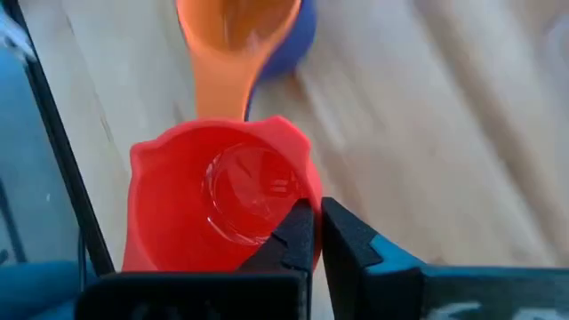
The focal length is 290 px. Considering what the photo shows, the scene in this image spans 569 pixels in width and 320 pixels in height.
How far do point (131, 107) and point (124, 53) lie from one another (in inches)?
1.96

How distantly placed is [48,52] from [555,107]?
1.401 feet

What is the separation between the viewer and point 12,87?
0.990 ft

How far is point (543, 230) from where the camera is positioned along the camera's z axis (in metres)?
0.17

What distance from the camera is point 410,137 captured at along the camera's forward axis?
0.19m

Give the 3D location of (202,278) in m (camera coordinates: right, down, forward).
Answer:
(-0.011, 0.014, 0.034)

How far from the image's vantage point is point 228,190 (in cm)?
13.5

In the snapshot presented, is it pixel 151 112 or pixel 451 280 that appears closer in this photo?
pixel 451 280

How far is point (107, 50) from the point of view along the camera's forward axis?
0.874 feet

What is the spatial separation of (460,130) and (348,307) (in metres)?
0.16

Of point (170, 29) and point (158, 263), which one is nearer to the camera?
point (158, 263)

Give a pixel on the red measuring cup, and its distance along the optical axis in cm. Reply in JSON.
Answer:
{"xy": [218, 209], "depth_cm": 13.6}

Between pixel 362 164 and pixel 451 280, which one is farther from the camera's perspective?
pixel 362 164

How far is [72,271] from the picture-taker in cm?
27.3

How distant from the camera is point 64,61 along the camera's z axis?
0.925 ft

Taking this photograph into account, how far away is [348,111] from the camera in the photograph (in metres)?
0.20

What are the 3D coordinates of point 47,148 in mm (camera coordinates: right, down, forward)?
(-245, -13, 287)

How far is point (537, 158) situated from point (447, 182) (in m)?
0.05
